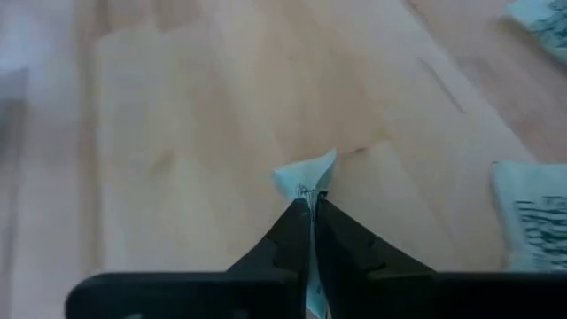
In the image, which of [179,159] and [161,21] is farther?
[161,21]

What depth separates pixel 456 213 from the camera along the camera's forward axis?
4.10 inches

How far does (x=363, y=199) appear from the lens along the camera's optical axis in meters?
0.112

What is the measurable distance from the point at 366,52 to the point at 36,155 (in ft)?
0.589

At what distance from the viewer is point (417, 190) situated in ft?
0.361

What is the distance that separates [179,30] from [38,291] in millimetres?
150

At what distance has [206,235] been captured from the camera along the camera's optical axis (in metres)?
0.117

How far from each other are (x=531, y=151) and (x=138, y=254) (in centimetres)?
16.1

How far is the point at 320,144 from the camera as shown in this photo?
12.5cm

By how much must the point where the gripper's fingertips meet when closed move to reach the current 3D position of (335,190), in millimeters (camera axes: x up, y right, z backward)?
(8, 10, -6)

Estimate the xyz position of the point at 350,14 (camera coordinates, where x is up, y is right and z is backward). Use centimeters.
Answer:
(8.1, 3.5, -15.6)

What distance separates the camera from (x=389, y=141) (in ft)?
0.396

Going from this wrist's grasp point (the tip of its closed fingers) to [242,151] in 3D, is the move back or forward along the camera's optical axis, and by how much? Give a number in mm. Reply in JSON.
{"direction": "forward", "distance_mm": 21}

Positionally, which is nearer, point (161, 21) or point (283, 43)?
point (283, 43)

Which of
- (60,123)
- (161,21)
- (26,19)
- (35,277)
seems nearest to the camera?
(35,277)

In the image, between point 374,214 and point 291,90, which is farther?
point 291,90

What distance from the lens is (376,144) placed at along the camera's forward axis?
121 millimetres

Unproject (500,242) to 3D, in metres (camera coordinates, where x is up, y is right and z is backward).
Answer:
(-0.027, 0.074, -0.098)

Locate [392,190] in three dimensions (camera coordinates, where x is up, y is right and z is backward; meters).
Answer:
(-0.011, 0.042, -0.112)

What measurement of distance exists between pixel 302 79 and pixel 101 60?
0.127m

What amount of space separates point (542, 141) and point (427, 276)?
11.3 centimetres

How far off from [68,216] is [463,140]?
6.94 inches

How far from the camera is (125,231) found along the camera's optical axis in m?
0.123

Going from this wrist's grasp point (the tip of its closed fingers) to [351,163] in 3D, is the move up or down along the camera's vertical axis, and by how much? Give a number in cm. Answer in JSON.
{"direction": "up", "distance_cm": 1.9}

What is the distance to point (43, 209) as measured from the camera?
0.443ft

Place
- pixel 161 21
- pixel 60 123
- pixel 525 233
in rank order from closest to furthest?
pixel 525 233 < pixel 60 123 < pixel 161 21

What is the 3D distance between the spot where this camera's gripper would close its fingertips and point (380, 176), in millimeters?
31
